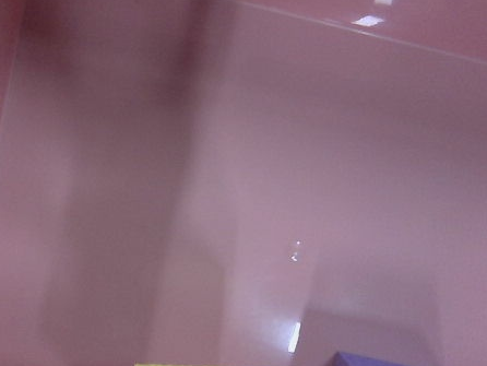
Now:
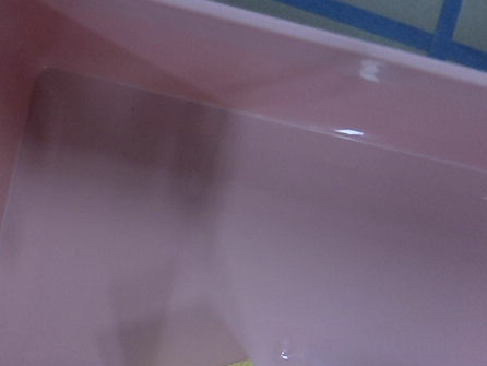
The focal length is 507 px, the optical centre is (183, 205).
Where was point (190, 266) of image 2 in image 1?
[197, 169]
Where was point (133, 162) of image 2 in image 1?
[135, 60]
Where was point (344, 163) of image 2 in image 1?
[356, 57]
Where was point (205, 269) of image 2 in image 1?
[213, 172]
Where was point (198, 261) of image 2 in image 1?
[205, 164]
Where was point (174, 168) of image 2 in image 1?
[177, 67]
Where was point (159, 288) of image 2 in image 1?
[166, 193]
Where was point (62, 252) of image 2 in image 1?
[65, 157]
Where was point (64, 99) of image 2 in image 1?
out of view
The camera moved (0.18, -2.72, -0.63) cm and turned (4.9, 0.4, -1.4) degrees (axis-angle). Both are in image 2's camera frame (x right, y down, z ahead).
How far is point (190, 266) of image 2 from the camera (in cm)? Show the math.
Same point in image 1: (197, 169)
Lens distortion: small
Without the rotation = (197, 169) rotated by (-4.9, -0.4, 1.4) degrees = (194, 213)
Disparity in y = 213 - 266 = -53 px
Pixels from centre = 213 - 205 = 8 px
Depth = (focal length * move down - pixels from centre * move ahead) / disparity = (507 * (-2.72) - 8 * (-0.63)) / (-53) = (-1379.04 - (-5.04)) / (-53) = -1374 / (-53) = 25.9 cm
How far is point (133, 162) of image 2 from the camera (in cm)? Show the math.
Same point in image 1: (135, 60)
Lens distortion: small
Without the rotation = (135, 60) rotated by (-4.9, -0.4, 1.4) degrees = (135, 105)
Disparity in y = 105 - 162 = -57 px
Pixels from centre = 105 - 205 = -100 px
Depth = (focal length * move down - pixels from centre * move ahead) / disparity = (507 * (-2.72) - (-100) * (-0.63)) / (-57) = (-1379.04 - 63) / (-57) = -1442.04 / (-57) = 25.3 cm
